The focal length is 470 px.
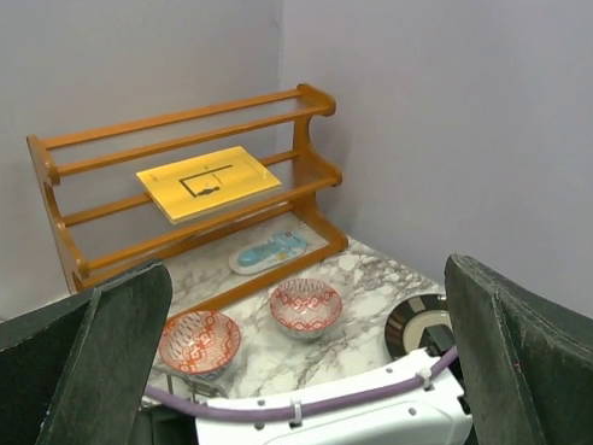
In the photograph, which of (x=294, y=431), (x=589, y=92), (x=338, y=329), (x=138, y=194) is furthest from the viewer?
(x=138, y=194)

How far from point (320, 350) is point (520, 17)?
60.1 centimetres

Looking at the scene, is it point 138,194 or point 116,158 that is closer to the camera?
point 116,158

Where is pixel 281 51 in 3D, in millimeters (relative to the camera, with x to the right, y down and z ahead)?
(-32, -368, 1008)

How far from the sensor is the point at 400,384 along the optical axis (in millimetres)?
319

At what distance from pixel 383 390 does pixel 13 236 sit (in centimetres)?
66.2

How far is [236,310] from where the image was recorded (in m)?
0.845

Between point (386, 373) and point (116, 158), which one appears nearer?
point (386, 373)

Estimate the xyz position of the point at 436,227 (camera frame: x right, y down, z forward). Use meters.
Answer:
(0.281, 0.009, 0.927)

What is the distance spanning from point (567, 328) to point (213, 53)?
888 millimetres

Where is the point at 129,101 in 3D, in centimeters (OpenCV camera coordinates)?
(-27.6, -20.0, 79.5)

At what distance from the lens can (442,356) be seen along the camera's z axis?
0.354 meters

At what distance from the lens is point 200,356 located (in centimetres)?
75.0

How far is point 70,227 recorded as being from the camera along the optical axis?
766mm

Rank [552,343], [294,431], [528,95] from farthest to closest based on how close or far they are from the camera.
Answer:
[528,95] → [294,431] → [552,343]

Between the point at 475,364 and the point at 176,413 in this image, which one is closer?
the point at 475,364

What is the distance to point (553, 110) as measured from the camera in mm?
687

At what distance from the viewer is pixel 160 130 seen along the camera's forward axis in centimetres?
78.9

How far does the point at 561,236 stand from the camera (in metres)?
0.761

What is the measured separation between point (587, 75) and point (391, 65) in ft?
1.082

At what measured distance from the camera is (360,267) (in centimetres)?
95.9

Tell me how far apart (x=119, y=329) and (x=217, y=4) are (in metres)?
0.839

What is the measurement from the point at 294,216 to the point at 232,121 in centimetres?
28.6
